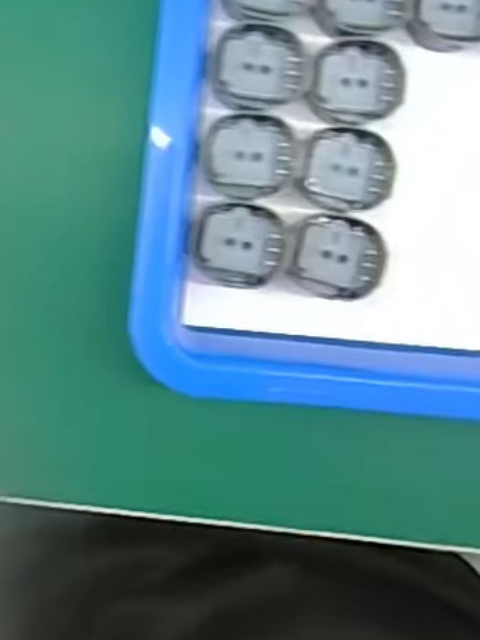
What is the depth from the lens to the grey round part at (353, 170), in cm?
26.7
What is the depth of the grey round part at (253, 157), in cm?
26.2
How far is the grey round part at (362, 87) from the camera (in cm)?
26.7
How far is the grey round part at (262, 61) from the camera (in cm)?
26.3
